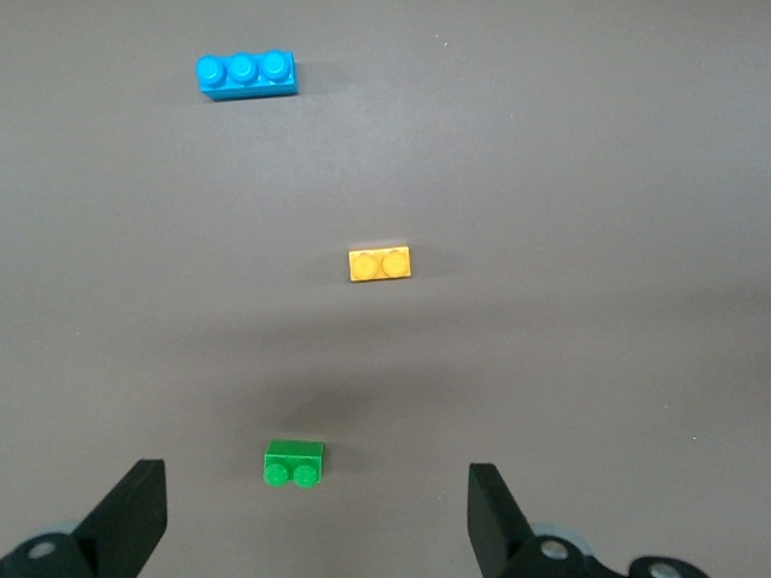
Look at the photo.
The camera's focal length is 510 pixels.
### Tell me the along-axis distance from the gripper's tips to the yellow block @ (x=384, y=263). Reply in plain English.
Depth-wise, along the approach, the yellow block @ (x=384, y=263) lies in front of the fingers by 37.1 centimeters.

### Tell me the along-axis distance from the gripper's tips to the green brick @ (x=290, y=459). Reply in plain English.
Depth-wise, along the approach, the green brick @ (x=290, y=459) lies in front of the fingers by 38.1 centimeters.

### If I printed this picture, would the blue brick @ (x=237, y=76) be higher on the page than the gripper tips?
Yes.

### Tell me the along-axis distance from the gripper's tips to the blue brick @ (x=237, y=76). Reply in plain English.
Depth-wise, along the approach, the blue brick @ (x=237, y=76) lies in front of the fingers by 34.8 centimeters.

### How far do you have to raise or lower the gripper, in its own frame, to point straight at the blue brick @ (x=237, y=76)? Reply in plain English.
For the arm to point straight at the blue brick @ (x=237, y=76), its up/down shift in gripper coordinates is 22.8 centimeters up.

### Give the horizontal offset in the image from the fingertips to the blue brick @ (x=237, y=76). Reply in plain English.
Compared with the fingertips, the blue brick @ (x=237, y=76) sits off to the side by 10.1 centimeters to the left.

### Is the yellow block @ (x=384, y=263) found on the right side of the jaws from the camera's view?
Yes

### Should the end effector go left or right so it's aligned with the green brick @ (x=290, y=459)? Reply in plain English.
Relative to my fingers, the green brick @ (x=290, y=459) is on my left.

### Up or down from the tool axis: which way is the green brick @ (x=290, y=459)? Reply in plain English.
In the end effector's frame, the vertical direction toward the green brick @ (x=290, y=459) is down.

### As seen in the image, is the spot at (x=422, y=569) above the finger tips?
No.

